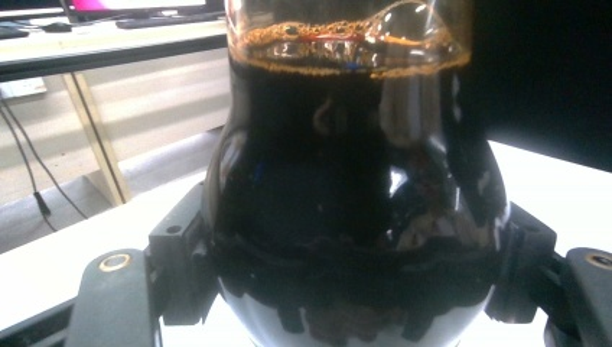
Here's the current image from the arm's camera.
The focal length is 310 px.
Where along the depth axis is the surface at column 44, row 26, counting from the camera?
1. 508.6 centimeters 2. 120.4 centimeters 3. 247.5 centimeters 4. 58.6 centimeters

2

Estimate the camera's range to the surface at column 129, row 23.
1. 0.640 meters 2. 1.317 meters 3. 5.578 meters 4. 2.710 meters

2

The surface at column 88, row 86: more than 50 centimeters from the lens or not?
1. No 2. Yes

2

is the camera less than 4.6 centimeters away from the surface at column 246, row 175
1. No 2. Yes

1

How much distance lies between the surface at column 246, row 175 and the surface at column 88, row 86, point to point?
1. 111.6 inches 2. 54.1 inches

2

